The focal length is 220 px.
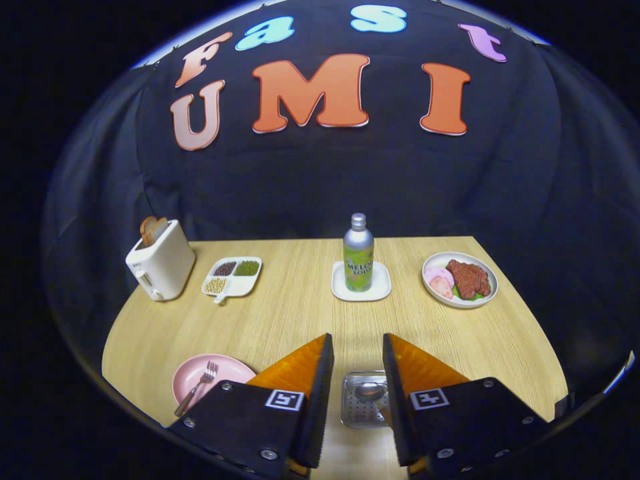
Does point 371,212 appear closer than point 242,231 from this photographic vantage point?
Yes

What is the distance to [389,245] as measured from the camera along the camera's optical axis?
0.650m

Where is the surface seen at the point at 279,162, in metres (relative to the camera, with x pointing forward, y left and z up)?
(0.670, 0.143, 0.290)

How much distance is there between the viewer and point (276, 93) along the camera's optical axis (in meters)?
0.515

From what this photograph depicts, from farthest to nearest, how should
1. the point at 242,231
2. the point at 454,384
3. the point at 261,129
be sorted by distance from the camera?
the point at 242,231 → the point at 261,129 → the point at 454,384

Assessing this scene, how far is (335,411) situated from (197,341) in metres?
0.328

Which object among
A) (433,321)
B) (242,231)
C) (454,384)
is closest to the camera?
(454,384)

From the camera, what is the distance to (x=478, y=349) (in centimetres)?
27.1

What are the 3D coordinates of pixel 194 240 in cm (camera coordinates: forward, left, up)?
(98.3, 64.5, 0.6)

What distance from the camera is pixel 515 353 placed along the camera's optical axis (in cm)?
22.6

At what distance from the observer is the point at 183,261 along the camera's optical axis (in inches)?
22.11

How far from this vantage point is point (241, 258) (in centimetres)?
64.7

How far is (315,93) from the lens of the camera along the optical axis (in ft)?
1.649

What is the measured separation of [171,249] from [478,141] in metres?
0.967

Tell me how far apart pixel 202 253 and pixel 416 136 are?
0.849 meters

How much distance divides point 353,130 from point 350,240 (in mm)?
402

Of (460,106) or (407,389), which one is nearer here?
(407,389)

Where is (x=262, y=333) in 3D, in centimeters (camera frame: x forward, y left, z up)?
(40.0, 12.6, -21.5)

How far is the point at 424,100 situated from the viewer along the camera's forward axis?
0.450 m

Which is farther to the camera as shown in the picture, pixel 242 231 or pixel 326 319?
pixel 242 231

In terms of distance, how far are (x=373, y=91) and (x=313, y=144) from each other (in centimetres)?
26.3

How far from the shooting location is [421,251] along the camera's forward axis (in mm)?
597

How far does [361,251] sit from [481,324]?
1.017 ft
